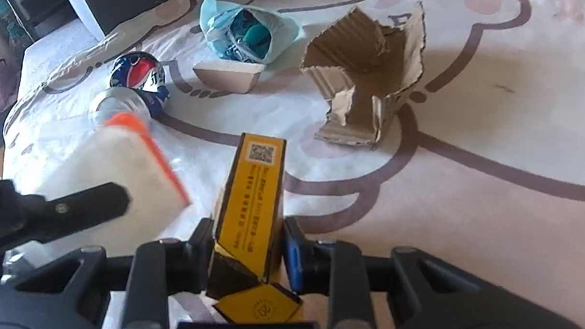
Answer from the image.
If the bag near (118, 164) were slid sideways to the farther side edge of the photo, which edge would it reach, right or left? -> Right.
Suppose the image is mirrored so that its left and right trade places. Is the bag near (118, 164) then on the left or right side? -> Right.
